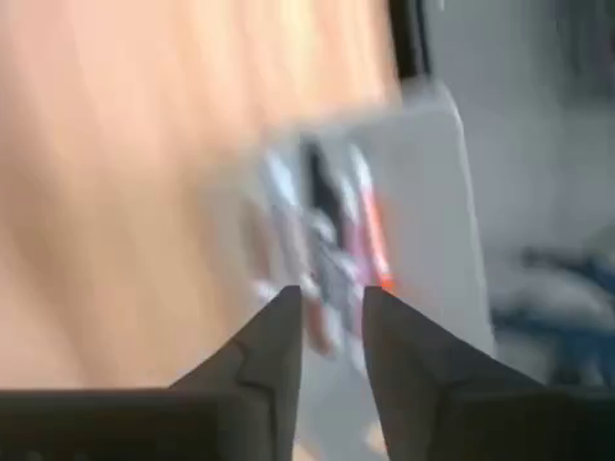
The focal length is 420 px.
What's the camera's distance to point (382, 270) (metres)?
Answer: 0.280 metres
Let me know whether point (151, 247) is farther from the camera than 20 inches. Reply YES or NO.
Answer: NO
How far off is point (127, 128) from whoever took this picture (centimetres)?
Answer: 21.0 centimetres
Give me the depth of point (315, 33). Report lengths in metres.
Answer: 0.276 metres
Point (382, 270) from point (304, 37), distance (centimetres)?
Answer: 16.2 centimetres
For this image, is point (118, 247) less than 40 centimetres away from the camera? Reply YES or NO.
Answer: YES
